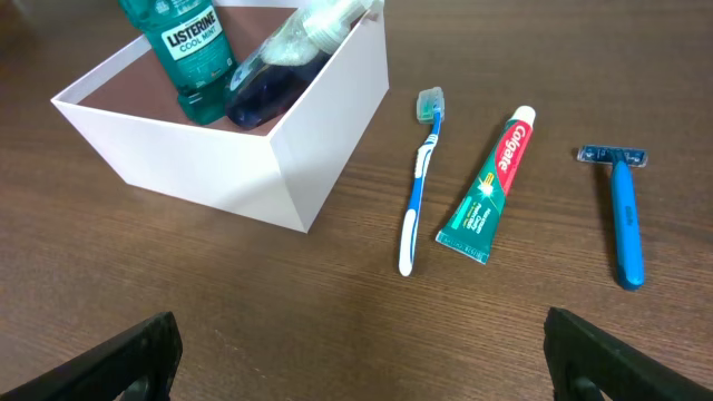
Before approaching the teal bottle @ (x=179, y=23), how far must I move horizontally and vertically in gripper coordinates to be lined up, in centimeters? left: 15 cm, up: 8 cm
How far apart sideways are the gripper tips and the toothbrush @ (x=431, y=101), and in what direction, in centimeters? right: 7 cm
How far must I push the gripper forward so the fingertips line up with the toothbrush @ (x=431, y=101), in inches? about 10 in
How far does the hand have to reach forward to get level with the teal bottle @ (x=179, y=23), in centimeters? about 27 cm
